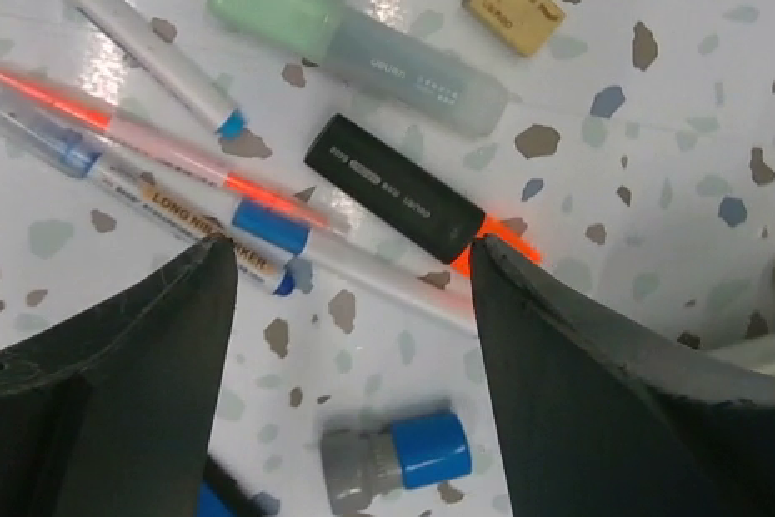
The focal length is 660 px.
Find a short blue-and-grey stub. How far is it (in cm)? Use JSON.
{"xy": [395, 457], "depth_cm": 28.1}
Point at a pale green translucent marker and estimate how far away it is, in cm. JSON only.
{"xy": [354, 44], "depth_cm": 23.5}
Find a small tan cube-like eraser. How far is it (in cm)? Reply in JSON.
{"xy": [514, 9], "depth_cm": 24.2}
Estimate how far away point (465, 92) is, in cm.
24.5
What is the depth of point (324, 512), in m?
0.314
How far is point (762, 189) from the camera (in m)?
0.287
